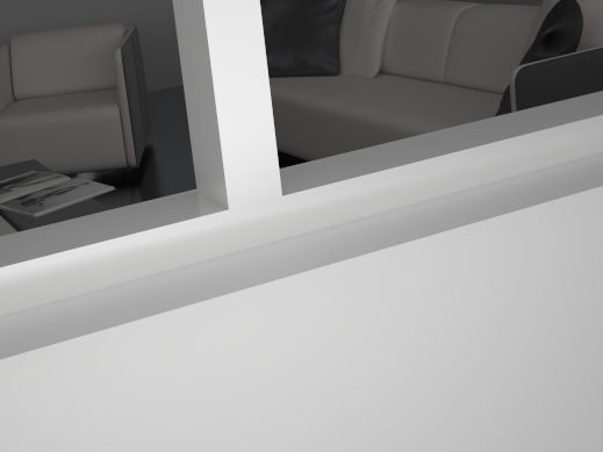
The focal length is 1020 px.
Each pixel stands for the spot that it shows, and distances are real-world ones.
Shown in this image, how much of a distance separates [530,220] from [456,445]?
17.8 inches

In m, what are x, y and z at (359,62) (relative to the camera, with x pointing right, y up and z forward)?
(0.29, 0.80, 5.02)

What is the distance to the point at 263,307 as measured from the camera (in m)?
1.80

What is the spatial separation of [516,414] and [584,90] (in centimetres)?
175

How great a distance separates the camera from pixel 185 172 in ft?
16.7

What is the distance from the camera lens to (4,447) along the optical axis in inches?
64.4

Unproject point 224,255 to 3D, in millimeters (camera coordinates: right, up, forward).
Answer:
(-102, -38, 1378)

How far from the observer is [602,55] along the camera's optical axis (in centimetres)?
358

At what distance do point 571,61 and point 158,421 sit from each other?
7.47 feet

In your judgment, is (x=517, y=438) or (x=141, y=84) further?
(x=141, y=84)

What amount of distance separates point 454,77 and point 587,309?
2559mm

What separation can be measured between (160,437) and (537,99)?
2.13 m

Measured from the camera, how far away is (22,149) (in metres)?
4.96

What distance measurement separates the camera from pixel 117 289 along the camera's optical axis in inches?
51.0

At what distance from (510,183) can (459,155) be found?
9 cm

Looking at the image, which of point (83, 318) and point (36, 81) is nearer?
point (83, 318)

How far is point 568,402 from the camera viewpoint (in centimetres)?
219

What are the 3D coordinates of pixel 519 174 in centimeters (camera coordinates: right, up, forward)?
(33, 8, 158)

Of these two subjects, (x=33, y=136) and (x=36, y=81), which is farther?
(x=36, y=81)

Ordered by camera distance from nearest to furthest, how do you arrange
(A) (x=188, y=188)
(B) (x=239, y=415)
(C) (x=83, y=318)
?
(C) (x=83, y=318) → (B) (x=239, y=415) → (A) (x=188, y=188)

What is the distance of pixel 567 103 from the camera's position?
1724 mm

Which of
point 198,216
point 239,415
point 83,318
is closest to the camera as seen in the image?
point 83,318

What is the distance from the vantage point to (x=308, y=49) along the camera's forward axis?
5092 millimetres
